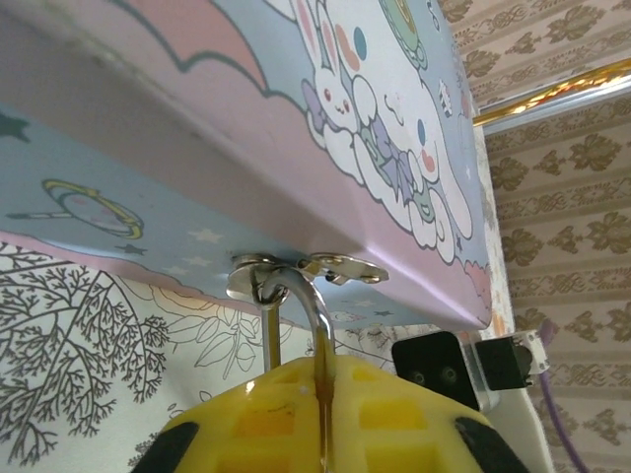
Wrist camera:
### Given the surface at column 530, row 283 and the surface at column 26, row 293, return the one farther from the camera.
The surface at column 530, row 283

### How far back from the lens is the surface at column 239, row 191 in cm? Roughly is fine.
Approx. 5 centimeters

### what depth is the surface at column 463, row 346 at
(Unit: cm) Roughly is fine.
Approx. 18 centimeters

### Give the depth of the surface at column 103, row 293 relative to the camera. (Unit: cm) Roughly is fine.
Approx. 10 centimeters

